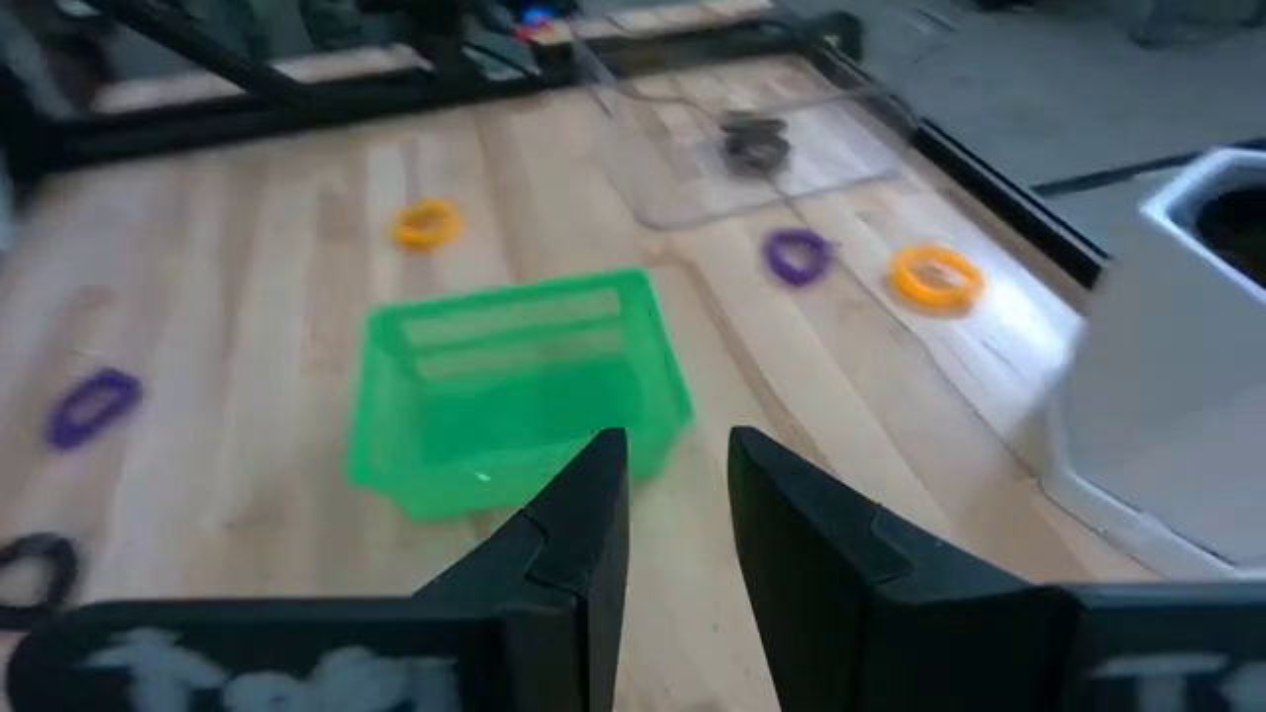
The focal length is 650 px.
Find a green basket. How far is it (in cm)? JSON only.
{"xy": [511, 368], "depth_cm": 37.8}
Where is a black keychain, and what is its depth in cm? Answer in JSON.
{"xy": [46, 546], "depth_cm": 30.8}
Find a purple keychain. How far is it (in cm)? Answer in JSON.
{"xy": [111, 386], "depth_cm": 38.2}
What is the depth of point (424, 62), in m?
0.663
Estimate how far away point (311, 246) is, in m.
0.481
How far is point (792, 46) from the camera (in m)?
0.688
